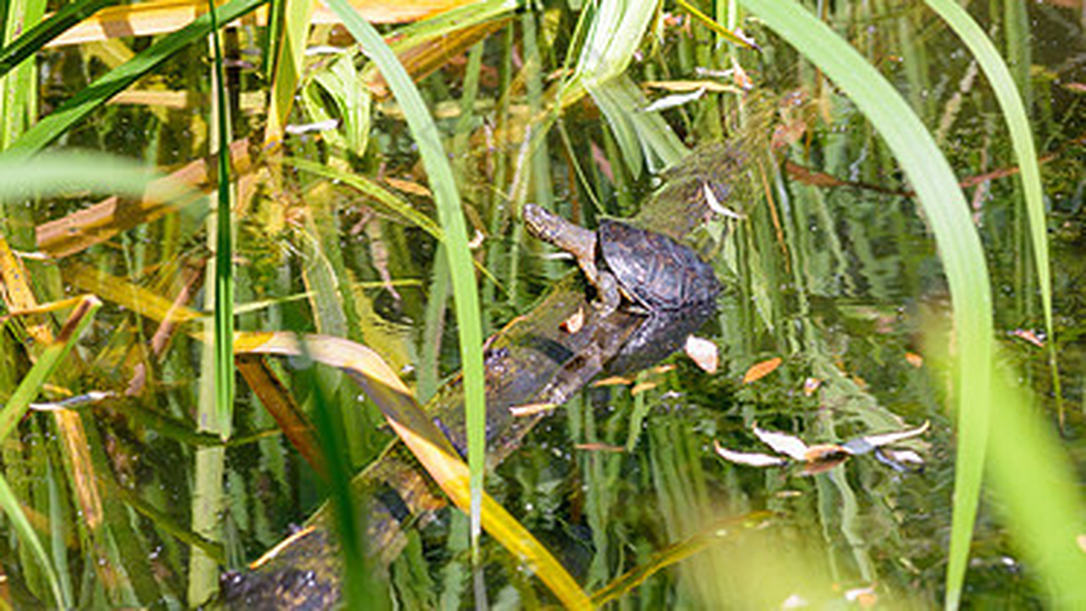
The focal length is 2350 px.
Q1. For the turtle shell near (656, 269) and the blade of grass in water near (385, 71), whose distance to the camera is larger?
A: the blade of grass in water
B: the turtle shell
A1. B

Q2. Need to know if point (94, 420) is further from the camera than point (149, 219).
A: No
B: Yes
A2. A

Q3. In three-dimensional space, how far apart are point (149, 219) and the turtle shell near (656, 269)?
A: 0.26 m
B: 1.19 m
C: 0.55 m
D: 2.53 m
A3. C

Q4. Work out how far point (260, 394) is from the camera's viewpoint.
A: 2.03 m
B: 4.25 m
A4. A

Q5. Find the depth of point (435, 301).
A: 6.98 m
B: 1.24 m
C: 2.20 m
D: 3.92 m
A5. C

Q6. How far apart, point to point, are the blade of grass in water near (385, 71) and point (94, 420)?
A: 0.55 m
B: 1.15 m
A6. A

